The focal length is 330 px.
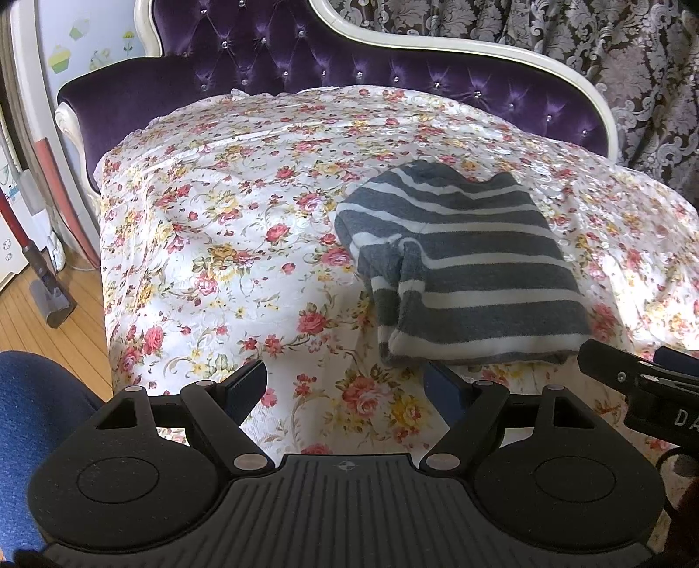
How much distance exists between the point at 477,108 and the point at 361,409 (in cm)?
70.1

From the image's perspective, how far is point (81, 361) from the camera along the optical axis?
23.20 inches

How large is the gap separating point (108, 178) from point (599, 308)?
0.725m

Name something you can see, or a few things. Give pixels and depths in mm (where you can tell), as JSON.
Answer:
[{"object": "wooden floor", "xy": [34, 317]}, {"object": "blue-clad knee", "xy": [34, 393]}, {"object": "vacuum cleaner", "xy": [39, 271]}, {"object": "floral sheet", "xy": [227, 227], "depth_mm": 328}]

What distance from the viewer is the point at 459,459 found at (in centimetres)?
6.1

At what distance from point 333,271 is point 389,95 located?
56.6cm

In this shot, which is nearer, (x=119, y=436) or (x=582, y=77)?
(x=119, y=436)

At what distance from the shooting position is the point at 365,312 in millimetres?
245

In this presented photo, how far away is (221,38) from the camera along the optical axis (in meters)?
0.587

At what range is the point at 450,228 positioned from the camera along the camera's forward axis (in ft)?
0.821

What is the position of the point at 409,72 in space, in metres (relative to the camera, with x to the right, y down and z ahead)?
(0.150, -0.516, 0.627)

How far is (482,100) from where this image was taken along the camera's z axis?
60.1 centimetres

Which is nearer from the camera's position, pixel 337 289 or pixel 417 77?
pixel 337 289

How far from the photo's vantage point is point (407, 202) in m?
0.284

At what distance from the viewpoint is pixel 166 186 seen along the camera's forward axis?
38.9 centimetres

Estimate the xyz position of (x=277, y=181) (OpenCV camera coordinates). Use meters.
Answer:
(-0.080, -0.130, 0.365)

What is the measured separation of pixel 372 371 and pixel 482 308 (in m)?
0.082

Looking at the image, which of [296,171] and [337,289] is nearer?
[337,289]
